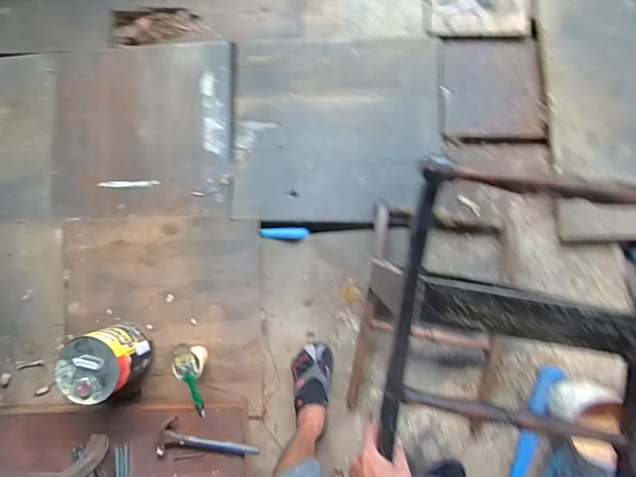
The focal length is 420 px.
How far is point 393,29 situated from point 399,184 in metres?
0.499

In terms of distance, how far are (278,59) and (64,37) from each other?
2.314 feet

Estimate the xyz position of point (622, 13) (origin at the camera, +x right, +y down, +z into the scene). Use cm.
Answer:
(97.4, -72.5, 143.9)

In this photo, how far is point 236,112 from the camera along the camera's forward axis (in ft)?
4.242

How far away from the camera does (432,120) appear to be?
50.14 inches

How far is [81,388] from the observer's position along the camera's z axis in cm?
100.6

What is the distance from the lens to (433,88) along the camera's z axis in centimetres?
128.3

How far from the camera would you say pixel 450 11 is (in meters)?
1.327

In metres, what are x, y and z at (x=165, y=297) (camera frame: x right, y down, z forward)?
(-0.453, 0.175, 1.222)

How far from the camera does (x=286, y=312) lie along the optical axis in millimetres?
1232

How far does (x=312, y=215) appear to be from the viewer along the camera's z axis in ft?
4.047

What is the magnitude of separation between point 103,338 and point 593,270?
1329mm

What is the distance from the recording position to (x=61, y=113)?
4.195 ft

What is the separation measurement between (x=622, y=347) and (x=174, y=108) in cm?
120.1

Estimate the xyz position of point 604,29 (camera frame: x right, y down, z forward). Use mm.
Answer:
(956, -702, 1495)

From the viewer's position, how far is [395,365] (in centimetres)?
64.3

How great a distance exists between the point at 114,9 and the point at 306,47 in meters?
0.651

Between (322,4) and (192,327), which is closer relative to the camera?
(192,327)

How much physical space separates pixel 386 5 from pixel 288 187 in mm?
654
